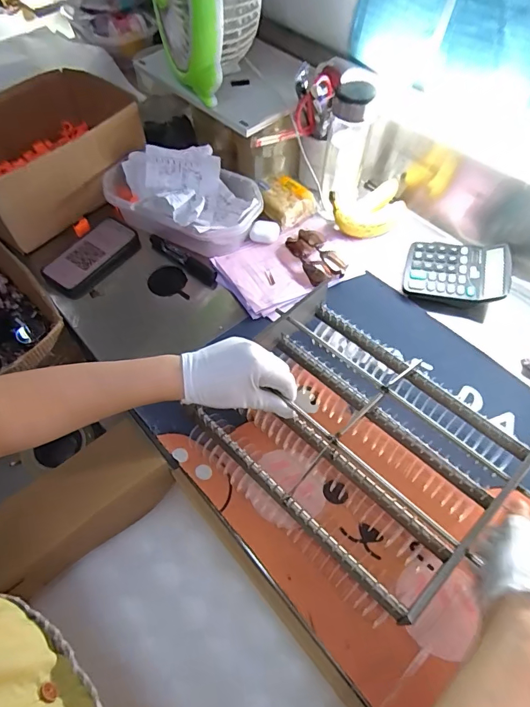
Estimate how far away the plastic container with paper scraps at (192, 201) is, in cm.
70.1
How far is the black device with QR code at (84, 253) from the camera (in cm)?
69.8
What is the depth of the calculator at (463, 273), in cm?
64.1
